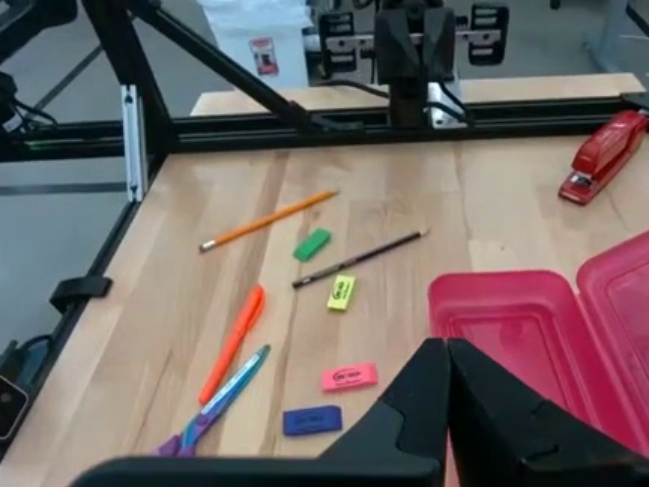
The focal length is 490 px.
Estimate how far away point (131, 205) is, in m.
0.641
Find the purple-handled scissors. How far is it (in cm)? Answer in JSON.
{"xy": [181, 444], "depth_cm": 40.3}
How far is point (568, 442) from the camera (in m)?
0.061
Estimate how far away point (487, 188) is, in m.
0.625
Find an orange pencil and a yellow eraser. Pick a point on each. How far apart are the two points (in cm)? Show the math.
Orange pencil: at (248, 316), depth ≈ 49.2 cm
Yellow eraser: at (341, 292), depth ≈ 51.0 cm
Offset in the image plane ≈ 9.5 cm
Depth offset = 51.0 - 49.2 = 1.8 cm
Distance = √(offset in the image plane² + depth offset²) = √(9.5² + 1.8²) = 9.7 cm
